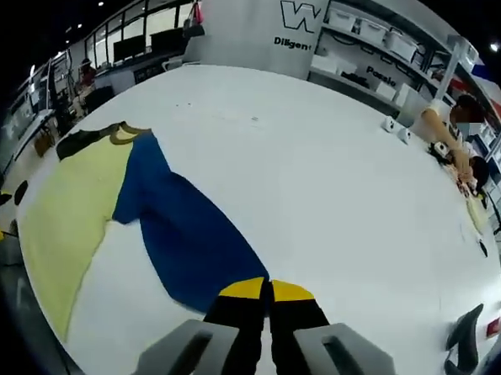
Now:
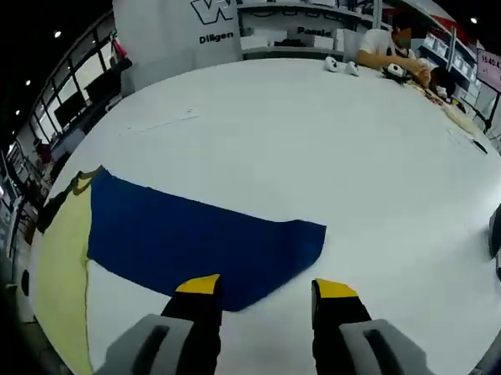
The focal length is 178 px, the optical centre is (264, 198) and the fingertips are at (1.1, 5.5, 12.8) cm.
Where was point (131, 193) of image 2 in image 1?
[169, 175]
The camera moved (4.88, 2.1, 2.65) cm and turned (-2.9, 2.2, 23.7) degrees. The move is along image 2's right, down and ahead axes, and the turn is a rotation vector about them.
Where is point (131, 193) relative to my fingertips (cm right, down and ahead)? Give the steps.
Same point in image 1: (169, 175)
Lens distortion: too large to triangulate
Depth by eye ≈ 21.2 cm
Right of the camera ≈ -19.8 cm
Down from the camera ≈ -0.8 cm
From the fingertips = (right, down, depth) - fingertips = (-19.8, -0.8, 21.2) - (1.1, 5.5, 12.8) = (-20.9, -6.3, 8.4) cm
Between the fingers? no
